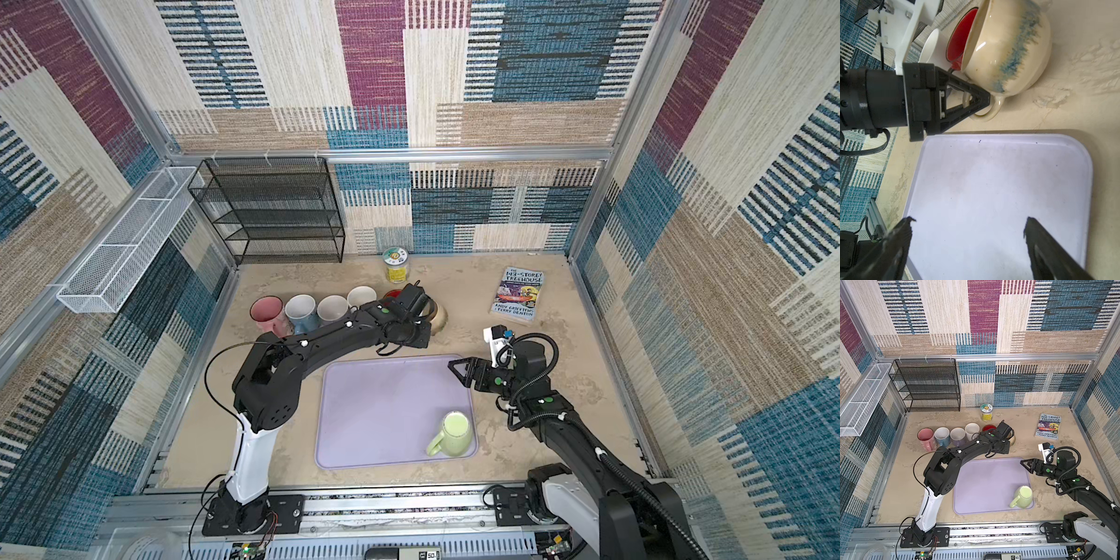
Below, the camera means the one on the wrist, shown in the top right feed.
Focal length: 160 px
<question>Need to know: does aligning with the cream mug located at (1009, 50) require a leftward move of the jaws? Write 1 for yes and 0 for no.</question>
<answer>0</answer>
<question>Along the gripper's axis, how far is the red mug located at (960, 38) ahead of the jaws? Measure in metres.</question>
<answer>Something like 0.282 metres.</answer>
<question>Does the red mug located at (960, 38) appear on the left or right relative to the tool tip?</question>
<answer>Easy: left.</answer>
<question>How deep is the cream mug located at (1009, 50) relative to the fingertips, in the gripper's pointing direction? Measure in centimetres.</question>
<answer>10.8 centimetres ahead.</answer>
